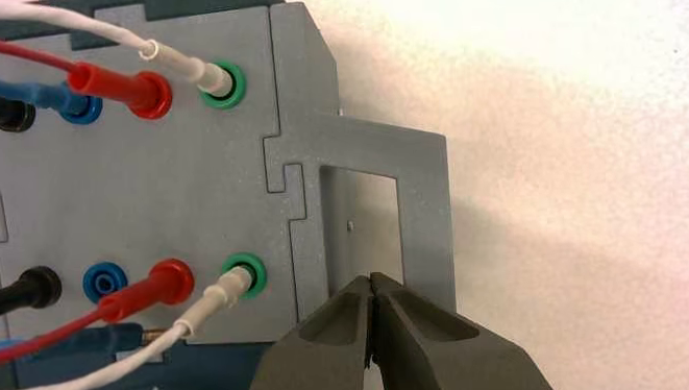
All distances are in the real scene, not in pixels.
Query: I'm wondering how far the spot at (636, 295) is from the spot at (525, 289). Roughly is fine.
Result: approximately 36mm
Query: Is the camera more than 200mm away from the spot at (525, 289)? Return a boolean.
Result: false
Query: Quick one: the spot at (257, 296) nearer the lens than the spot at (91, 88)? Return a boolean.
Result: false
